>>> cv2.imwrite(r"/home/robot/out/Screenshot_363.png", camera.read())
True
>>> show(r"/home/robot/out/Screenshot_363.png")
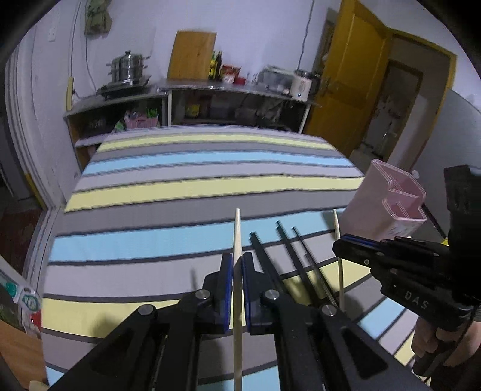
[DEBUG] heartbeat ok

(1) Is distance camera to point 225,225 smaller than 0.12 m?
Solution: no
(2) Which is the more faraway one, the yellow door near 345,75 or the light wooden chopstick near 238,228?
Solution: the yellow door
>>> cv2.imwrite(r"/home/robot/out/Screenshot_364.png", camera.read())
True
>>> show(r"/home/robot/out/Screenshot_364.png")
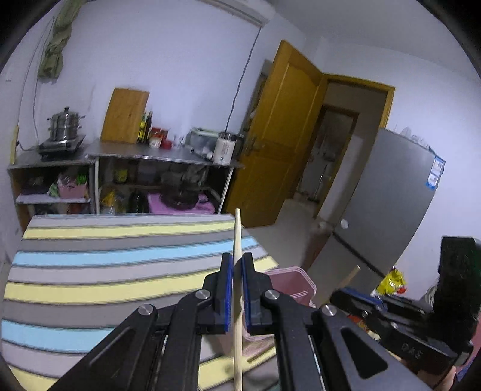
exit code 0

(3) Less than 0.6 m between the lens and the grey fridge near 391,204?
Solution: no
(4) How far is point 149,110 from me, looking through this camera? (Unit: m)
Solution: approximately 1.229 m
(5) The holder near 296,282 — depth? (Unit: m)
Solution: approximately 0.324 m
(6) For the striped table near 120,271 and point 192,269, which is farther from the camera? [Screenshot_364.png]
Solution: point 192,269
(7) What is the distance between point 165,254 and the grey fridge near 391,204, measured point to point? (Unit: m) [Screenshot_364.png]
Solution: approximately 1.138 m
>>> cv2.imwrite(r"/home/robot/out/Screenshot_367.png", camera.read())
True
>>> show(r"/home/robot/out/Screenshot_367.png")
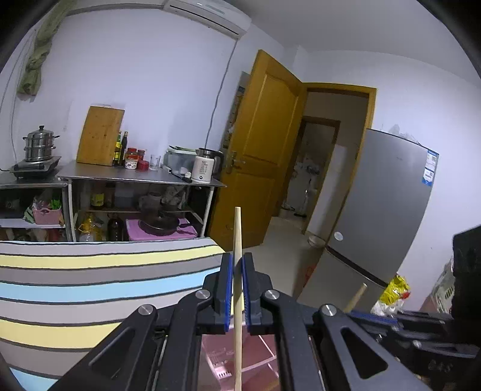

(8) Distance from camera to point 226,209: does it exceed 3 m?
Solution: no
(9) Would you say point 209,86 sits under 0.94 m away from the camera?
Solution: no
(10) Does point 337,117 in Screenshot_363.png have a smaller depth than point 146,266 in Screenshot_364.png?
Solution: no
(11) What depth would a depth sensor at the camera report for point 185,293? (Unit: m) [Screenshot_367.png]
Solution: approximately 0.358 m
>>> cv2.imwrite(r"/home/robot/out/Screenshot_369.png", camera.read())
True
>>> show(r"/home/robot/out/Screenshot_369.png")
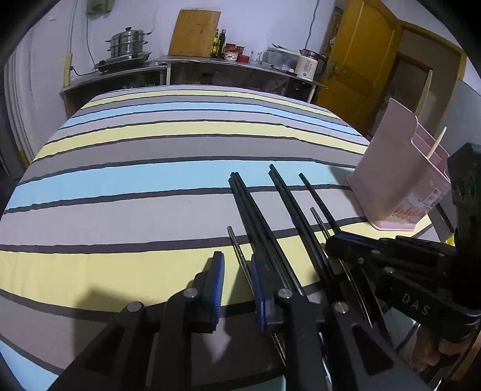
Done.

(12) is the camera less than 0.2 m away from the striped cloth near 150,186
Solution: yes
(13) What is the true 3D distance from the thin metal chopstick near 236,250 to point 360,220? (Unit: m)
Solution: approximately 0.155 m
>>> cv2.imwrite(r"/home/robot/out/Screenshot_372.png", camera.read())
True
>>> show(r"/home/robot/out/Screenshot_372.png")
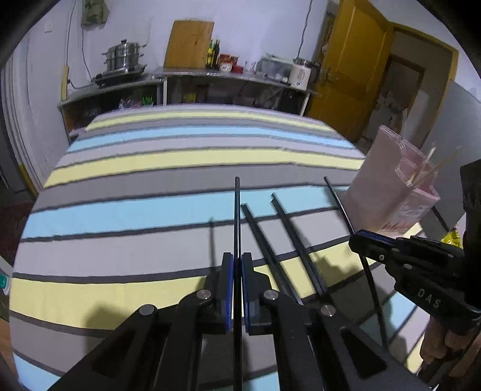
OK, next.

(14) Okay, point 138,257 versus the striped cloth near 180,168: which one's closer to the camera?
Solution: point 138,257
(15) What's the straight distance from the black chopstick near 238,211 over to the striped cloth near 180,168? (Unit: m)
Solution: approximately 0.138 m
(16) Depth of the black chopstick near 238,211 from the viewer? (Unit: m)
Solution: approximately 0.158 m
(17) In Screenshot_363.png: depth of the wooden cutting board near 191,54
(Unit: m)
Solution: approximately 1.004 m
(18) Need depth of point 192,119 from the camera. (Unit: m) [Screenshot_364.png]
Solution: approximately 1.476 m
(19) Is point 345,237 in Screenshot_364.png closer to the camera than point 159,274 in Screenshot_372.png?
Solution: no
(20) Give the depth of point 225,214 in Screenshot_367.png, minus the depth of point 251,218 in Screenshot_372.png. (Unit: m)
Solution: 1.444 m
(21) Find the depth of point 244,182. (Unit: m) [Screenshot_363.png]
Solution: approximately 0.345 m
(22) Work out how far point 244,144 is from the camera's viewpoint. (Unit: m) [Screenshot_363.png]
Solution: approximately 0.461 m
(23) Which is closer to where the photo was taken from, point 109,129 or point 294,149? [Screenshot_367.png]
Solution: point 109,129
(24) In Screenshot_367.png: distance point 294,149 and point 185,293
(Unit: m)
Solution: approximately 3.406 m
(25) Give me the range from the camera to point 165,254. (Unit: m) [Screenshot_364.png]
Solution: approximately 0.436 m
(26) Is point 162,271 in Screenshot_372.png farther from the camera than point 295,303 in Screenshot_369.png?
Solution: yes
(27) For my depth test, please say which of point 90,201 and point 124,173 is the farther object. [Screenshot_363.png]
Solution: point 124,173
